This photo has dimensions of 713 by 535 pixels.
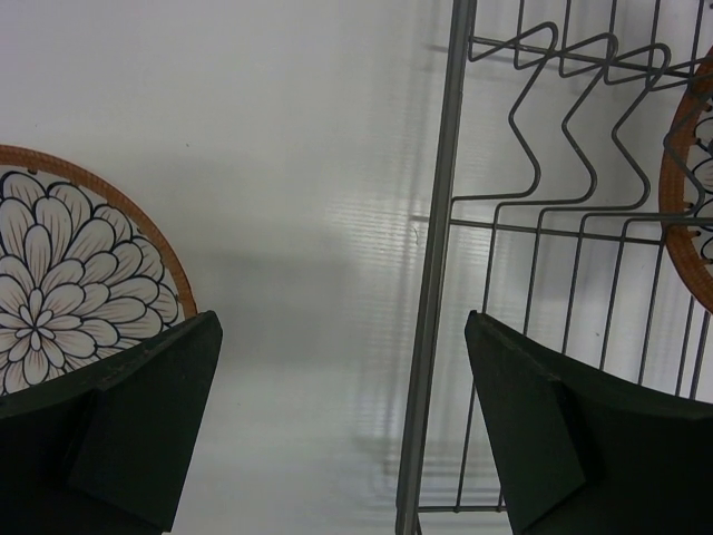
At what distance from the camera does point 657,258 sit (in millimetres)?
313

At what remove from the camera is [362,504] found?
301 mm

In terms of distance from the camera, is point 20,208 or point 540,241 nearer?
point 20,208

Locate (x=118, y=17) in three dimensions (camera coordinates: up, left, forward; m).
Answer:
(0.146, 0.141, 0.251)

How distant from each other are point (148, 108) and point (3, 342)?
0.162 m

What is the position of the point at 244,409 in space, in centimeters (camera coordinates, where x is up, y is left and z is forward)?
(-9.2, 7.6, 28.4)

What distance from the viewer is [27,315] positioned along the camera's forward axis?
255mm

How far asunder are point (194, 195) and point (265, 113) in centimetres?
6.7

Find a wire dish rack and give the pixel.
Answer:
(437,246)

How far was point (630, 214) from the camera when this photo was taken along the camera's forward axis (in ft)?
1.000

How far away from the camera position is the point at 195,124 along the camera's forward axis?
0.263 metres

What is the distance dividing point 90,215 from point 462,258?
228mm

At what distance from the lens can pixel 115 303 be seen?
0.853 feet

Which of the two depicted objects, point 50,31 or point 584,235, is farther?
point 584,235

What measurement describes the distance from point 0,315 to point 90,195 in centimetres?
9.5

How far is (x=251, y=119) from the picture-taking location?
26.6cm

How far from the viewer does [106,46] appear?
0.252 metres
